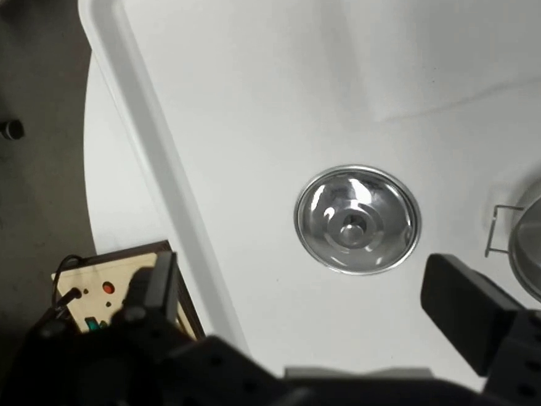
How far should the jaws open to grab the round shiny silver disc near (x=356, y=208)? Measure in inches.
3.6 inches
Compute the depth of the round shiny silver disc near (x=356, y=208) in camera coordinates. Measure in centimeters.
34.2 centimeters
